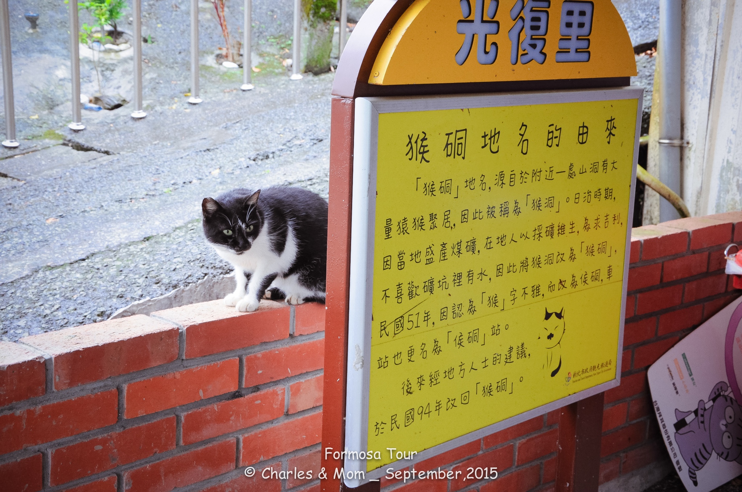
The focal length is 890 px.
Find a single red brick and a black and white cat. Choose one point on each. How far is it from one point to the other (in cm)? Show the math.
Single red brick: at (107, 349), depth: about 118.1 cm
Black and white cat: at (269, 243), depth: about 137.9 cm
Gap across the image: about 23.9 cm
Depth gap = 137.9 - 118.1 = 19.8 cm
Distance = sqrt(gap across the image^2 + depth gap^2) = sqrt(23.9^2 + 19.8^2) = 31.0 cm
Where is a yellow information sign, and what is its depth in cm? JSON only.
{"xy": [486, 261], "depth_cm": 120.6}
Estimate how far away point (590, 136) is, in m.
1.294
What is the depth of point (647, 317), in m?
1.810
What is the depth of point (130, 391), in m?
1.209
